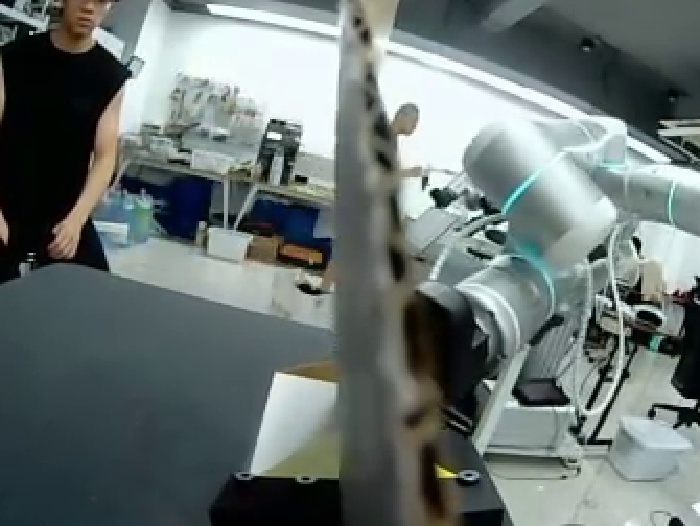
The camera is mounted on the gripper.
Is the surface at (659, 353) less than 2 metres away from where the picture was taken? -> No
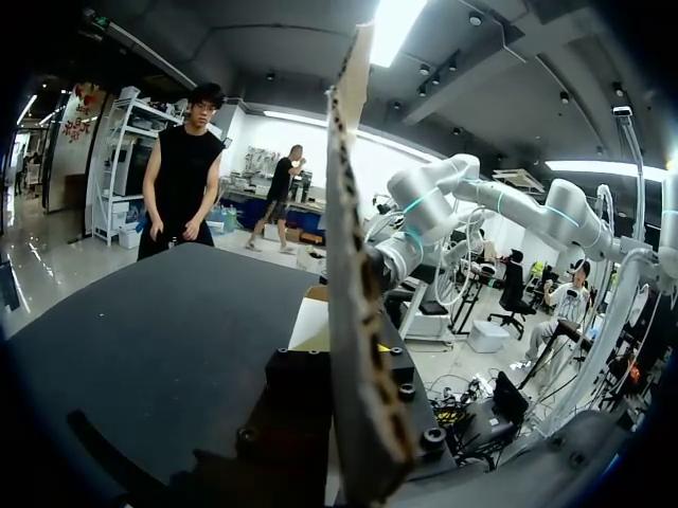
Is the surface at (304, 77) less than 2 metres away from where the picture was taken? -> No
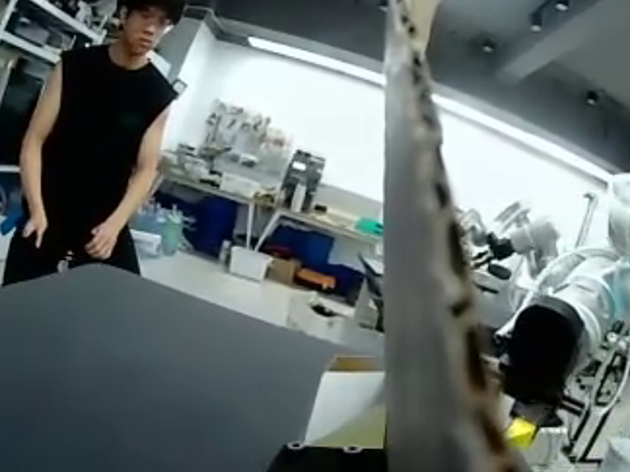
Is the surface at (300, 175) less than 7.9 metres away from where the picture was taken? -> Yes
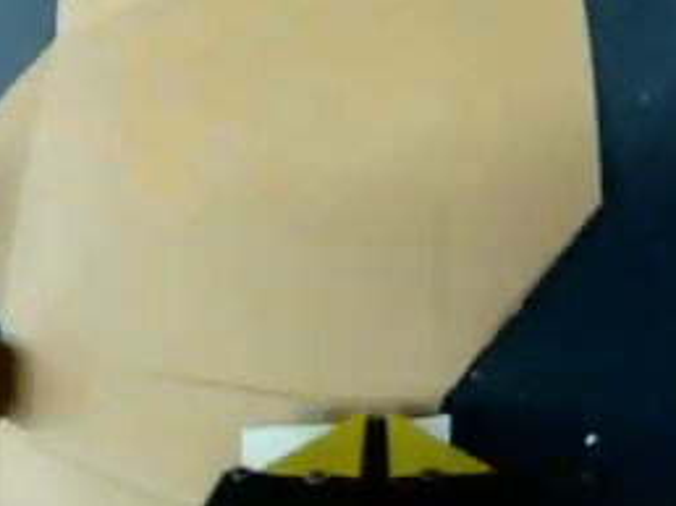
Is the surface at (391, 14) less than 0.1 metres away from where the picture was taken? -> No
